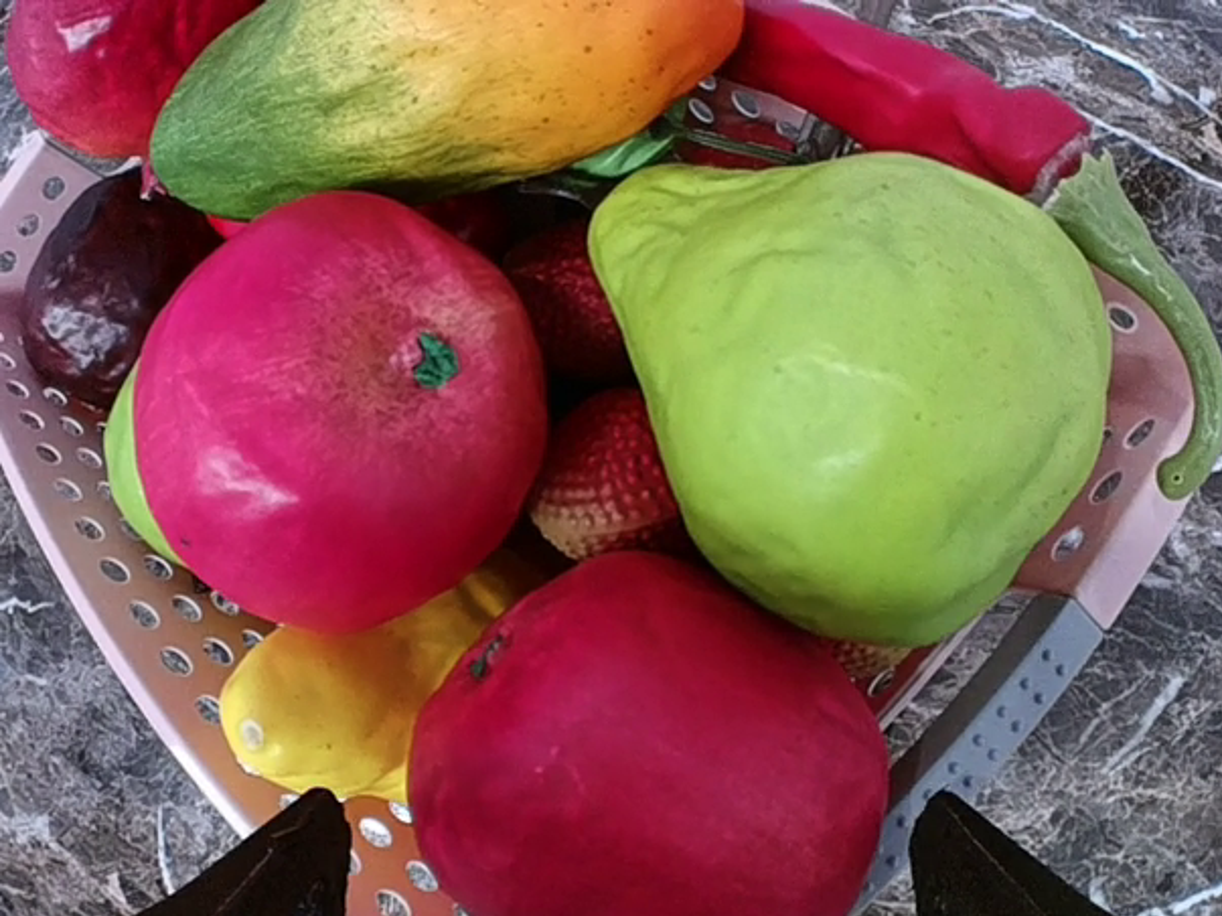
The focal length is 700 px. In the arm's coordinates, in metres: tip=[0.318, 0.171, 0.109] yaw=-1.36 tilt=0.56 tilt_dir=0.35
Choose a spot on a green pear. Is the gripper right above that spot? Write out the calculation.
Green pear: at (872, 339)
Where the gripper would land: (632, 840)
Gap right in the image ≈ 0.028 m
Gap up in the image ≈ 0.064 m
Image right, in the arm's axes = (cos(yaw), sin(yaw)) = (cos(-1.36), sin(-1.36)) = (0.209, -0.978)
Image up, in the arm's axes = (-sin(yaw), cos(yaw)) = (0.978, 0.209)
Move = gap right × image right + gap up × image up = 0.028 × (0.209, -0.978) + 0.064 × (0.978, 0.209) = (0.068, -0.014) m
Goal = tip + move = (0.318, 0.171) + (0.068, -0.014) = (0.386, 0.157) m
Distance to move = √(0.068² + (-0.014)²) = 0.069 m
Lined up (within 0.02 m)? 0.069 ≥ 0.02, so no
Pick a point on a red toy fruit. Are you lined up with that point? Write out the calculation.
Red toy fruit: at (651, 771)
Where the gripper would land: (632, 840)
Gap right in the image ≈ 0.003 m
Gap up in the image ≈ 0.016 m
Image right, in the arm's axes = (cos(yaw), sin(yaw)) = (cos(-1.36), sin(-1.36)) = (0.209, -0.978)
Image up, in the arm's axes = (-sin(yaw), cos(yaw)) = (0.978, 0.209)
Move = gap right × image right + gap up × image up = 0.003 × (0.209, -0.978) + 0.016 × (0.978, 0.209) = (0.016, 0.000) m
Goal = tip + move = (0.318, 0.171) + (0.016, 0.000) = (0.334, 0.171) m
Distance to move = √(0.016² + 0.000²) = 0.016 m
Lined up (within 0.02 m)? 0.016 < 0.02, so yes
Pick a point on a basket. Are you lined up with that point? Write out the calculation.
Basket: at (169, 633)
Where the gripper would land: (632, 840)
Gap right in the image ≈ -0.114 m
Gap up in the image ≈ 0.022 m
Image right, in the arm's axes = (cos(yaw), sin(yaw)) = (cos(-1.36), sin(-1.36)) = (0.209, -0.978)
Image up, in the arm's axes = (-sin(yaw), cos(yaw)) = (0.978, 0.209)
Move = gap right × image right + gap up × image up = -0.114 × (0.209, -0.978) + 0.022 × (0.978, 0.209) = (-0.002, 0.116) m
Goal = tip + move = (0.318, 0.171) + (-0.002, 0.116) = (0.316, 0.287) m
Distance to move = √((-0.002)² + 0.116²) = 0.116 m
Lined up (within 0.02 m)? 0.116 ≥ 0.02, so no
